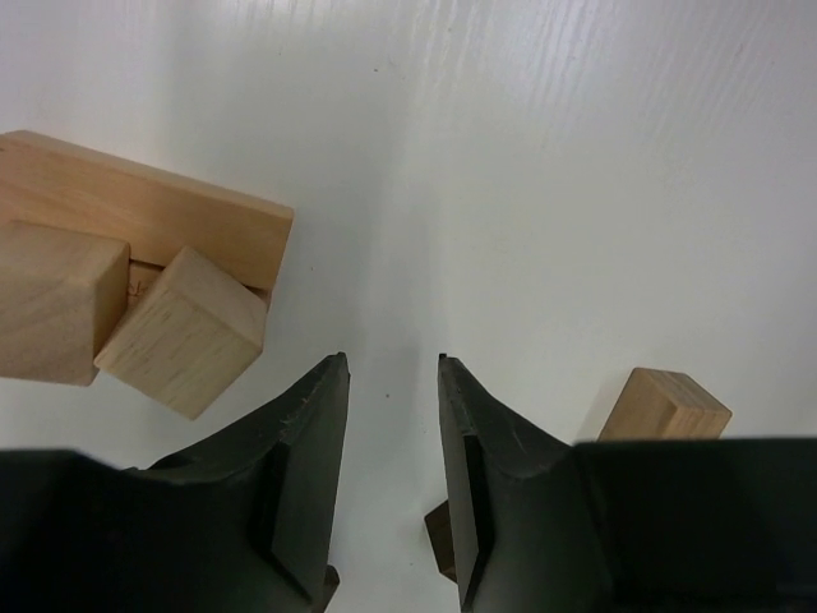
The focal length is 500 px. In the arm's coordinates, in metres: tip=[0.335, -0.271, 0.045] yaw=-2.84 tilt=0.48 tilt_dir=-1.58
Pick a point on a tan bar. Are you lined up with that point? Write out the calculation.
Tan bar: at (152, 211)
Where the gripper would land: (378, 318)
Offset right in the image ~ -0.063 m
Offset up in the image ~ 0.047 m
Image right, in the arm's axes = (cos(yaw), sin(yaw)) = (cos(-2.84), sin(-2.84)) = (-0.955, -0.297)
Image up, in the arm's axes = (-sin(yaw), cos(yaw)) = (0.297, -0.955)
Move = offset right * image right + offset up * image up = -0.063 * (-0.955, -0.297) + 0.047 * (0.297, -0.955) = (0.074, -0.026) m
New position = tip + move = (0.335, -0.271) + (0.074, -0.026) = (0.409, -0.297) m
Distance to move = sqrt(0.074**2 + (-0.026)**2) = 0.078 m
Lined up (within 0.02 m)? 0.078 >= 0.02, so no
